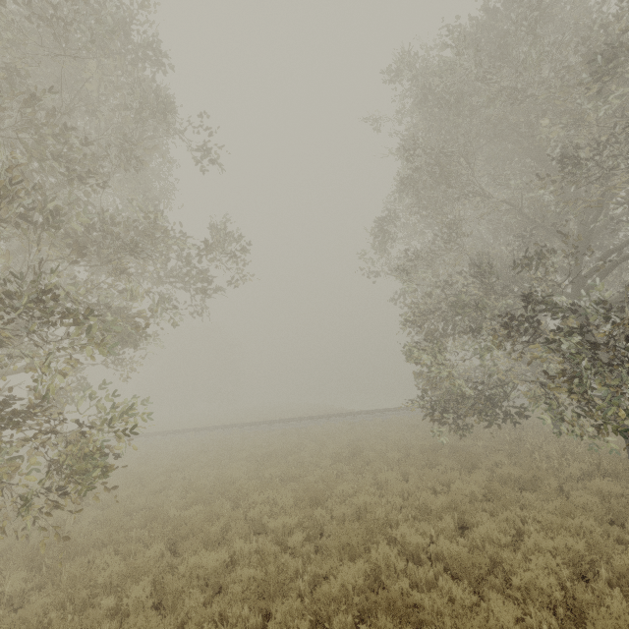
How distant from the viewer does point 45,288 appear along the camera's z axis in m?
4.91

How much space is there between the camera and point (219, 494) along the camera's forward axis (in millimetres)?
10820

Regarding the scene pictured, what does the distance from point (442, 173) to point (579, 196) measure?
14.9 ft

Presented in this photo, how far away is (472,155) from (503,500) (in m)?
11.5

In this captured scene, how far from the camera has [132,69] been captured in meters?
8.29

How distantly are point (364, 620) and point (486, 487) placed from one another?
5.72 m

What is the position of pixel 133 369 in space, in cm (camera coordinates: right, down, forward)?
(-655, 197, 1137)

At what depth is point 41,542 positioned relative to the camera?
20.2ft

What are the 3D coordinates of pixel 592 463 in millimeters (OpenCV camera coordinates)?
(8497, 4557, 9625)

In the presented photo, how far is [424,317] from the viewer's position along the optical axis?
12156mm

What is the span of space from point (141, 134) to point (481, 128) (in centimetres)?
1175

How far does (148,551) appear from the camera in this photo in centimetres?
664

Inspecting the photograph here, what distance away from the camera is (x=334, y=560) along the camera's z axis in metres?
5.88

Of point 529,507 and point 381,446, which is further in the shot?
point 381,446

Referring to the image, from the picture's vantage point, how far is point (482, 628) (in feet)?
13.1

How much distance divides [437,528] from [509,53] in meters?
12.5

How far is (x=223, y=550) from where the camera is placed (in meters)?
6.15

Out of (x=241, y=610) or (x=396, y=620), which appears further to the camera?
(x=241, y=610)

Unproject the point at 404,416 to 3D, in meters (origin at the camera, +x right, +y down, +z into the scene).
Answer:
(7.30, 8.26, 25.53)

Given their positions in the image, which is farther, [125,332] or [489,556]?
[125,332]

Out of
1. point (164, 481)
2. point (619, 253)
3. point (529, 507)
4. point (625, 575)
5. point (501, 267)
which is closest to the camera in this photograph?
point (625, 575)

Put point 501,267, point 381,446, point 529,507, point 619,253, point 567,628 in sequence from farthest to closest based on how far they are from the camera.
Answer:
point 381,446 → point 501,267 → point 619,253 → point 529,507 → point 567,628

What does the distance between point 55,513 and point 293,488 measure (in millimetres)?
7085
